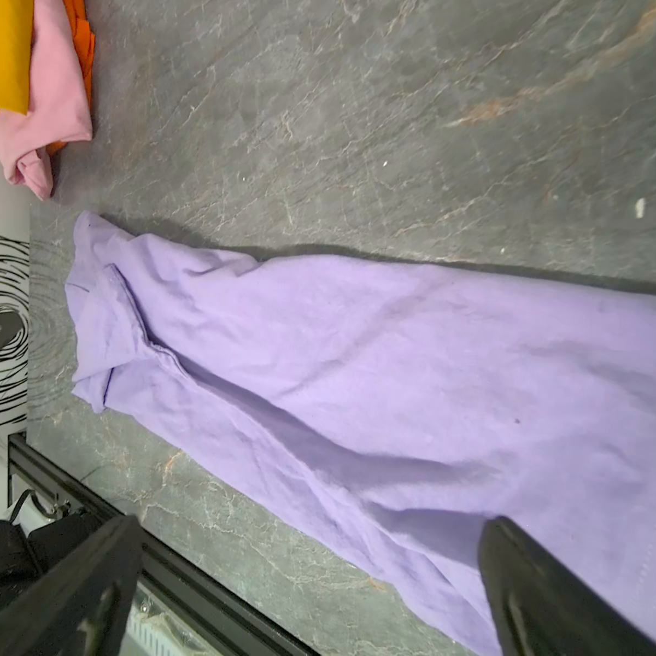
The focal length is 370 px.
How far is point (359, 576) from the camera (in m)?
0.275
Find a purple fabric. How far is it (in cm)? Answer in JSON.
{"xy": [406, 402], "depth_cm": 23.8}
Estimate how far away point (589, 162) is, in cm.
19.3
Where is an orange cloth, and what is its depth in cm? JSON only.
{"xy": [82, 25], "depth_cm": 46.7}
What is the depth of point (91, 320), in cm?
43.8
